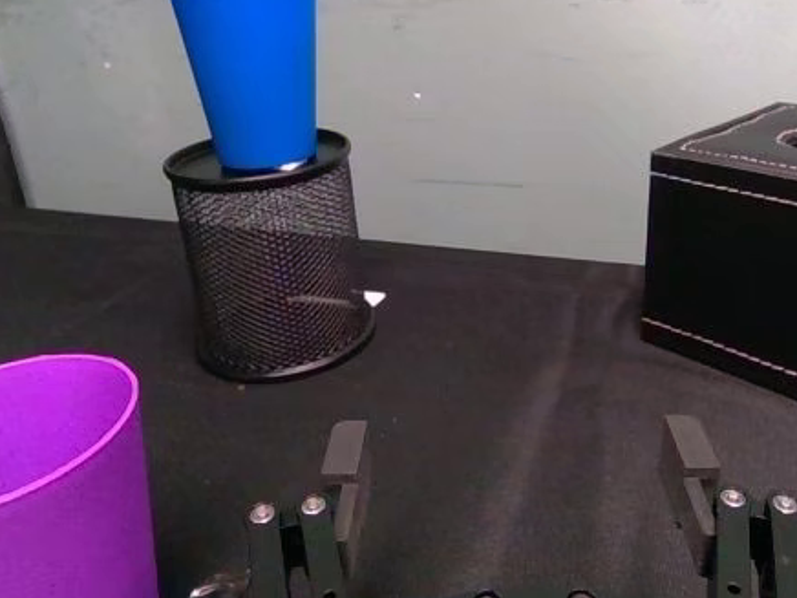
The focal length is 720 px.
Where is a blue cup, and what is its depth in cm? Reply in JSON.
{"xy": [247, 21], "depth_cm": 28.8}
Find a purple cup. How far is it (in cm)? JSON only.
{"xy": [15, 514], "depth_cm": 14.8}
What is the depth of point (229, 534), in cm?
24.4
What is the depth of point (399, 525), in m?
0.24
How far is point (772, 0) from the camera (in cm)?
59.6
